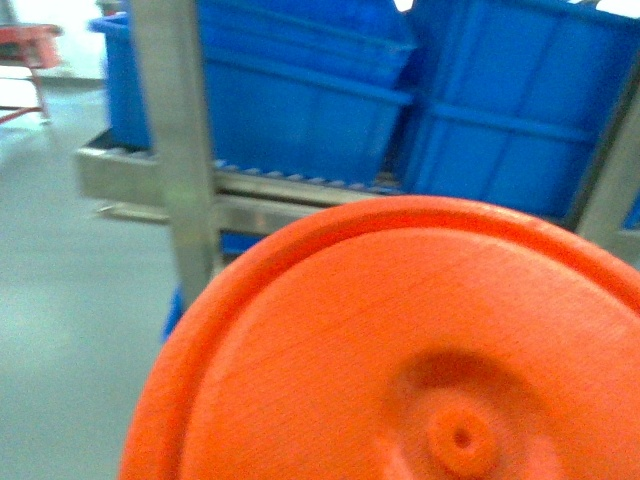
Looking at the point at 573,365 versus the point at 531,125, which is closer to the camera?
the point at 573,365

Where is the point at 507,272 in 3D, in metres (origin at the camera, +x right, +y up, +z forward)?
(0.039, -0.005, 0.087)

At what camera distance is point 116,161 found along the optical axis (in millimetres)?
554

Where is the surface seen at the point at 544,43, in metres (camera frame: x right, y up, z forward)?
(0.305, 0.290, 0.562)

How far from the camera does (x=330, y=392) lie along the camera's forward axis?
0.08 metres

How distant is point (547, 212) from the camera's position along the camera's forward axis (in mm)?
706

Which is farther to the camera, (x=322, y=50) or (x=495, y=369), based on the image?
(x=322, y=50)

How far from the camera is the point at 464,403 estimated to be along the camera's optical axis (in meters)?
0.08

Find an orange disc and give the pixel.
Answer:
(399, 350)

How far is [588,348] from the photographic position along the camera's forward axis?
0.08 meters

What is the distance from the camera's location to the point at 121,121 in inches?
24.08

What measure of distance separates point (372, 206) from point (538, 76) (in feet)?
2.04

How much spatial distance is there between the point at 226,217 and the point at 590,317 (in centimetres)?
53.8

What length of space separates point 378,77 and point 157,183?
0.37m

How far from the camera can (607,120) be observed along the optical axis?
24.47 inches

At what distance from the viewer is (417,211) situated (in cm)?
9.5

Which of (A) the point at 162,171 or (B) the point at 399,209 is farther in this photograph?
(A) the point at 162,171

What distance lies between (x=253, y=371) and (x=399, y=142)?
693 millimetres
